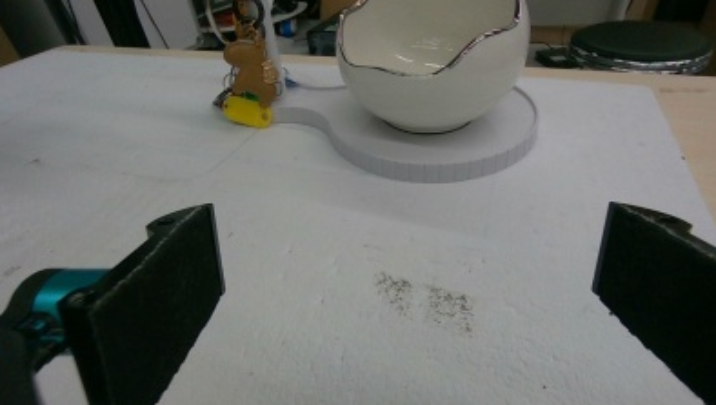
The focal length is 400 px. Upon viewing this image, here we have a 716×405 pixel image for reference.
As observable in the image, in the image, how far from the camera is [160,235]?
76 mm

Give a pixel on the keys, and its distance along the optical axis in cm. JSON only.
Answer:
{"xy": [246, 82], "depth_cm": 33.3}

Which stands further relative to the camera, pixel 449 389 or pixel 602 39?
pixel 602 39

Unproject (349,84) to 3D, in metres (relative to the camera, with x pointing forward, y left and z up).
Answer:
(0.275, 0.006, 0.082)

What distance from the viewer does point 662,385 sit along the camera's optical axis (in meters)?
0.154

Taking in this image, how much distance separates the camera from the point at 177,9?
2.020 m

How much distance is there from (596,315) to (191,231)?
0.182 metres

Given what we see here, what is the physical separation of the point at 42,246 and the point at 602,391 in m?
0.316

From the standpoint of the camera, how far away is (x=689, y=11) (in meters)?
2.038

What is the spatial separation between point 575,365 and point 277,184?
0.680ft

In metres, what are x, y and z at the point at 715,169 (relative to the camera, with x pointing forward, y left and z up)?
(0.280, -0.259, 0.024)

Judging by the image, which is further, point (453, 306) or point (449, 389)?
point (453, 306)

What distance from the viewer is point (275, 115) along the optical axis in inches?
13.92

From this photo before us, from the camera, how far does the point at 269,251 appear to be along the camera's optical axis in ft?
0.757

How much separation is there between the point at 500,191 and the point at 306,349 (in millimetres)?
158

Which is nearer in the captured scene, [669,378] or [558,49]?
[669,378]

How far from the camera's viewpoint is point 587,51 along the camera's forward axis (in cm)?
98.2

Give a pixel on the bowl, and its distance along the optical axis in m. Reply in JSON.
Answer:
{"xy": [435, 55], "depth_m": 0.324}

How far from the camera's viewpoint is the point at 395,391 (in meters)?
0.162
